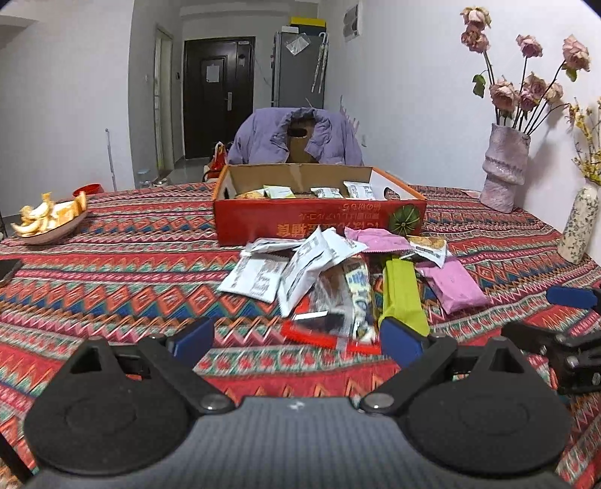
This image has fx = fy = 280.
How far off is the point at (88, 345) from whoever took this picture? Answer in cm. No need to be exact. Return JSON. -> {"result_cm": 7}
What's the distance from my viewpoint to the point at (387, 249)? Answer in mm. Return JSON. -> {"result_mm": 336}
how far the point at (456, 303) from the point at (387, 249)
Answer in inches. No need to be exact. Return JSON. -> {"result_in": 4}
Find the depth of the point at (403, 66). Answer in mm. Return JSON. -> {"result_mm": 1204}
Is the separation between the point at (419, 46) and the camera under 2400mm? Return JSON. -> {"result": true}
